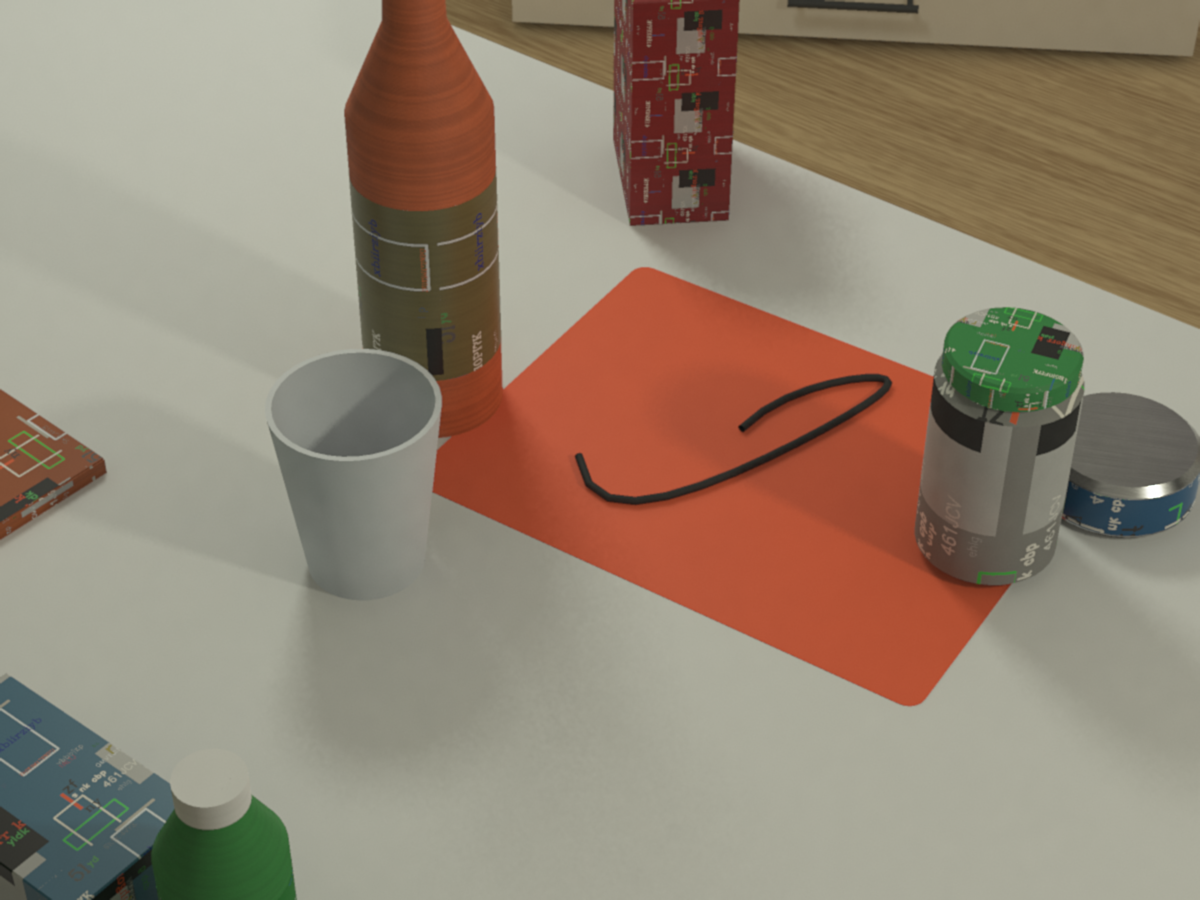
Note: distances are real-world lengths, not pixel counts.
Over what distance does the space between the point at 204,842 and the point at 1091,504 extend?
0.517 metres

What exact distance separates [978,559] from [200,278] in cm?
50.2

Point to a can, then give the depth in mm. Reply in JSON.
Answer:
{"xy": [1131, 467], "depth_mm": 1196}

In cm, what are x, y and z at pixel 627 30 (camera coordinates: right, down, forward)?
(1.6, -24.5, 135.8)

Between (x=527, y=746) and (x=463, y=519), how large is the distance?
163 mm

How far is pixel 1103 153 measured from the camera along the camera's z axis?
9.141ft

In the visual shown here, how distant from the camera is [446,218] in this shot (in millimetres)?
1173

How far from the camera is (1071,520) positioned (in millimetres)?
1208

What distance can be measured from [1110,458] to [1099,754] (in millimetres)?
178

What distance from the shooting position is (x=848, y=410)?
4.192ft

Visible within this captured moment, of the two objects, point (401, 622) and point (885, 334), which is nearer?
point (401, 622)

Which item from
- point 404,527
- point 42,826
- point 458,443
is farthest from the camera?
point 458,443

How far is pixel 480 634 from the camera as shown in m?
1.152

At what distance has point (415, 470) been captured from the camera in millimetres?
1118

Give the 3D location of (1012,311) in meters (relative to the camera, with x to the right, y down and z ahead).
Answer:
(0.202, -0.068, 1.139)

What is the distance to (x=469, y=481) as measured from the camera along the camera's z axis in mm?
1238

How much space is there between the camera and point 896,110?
2.857 meters

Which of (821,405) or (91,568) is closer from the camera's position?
(91,568)
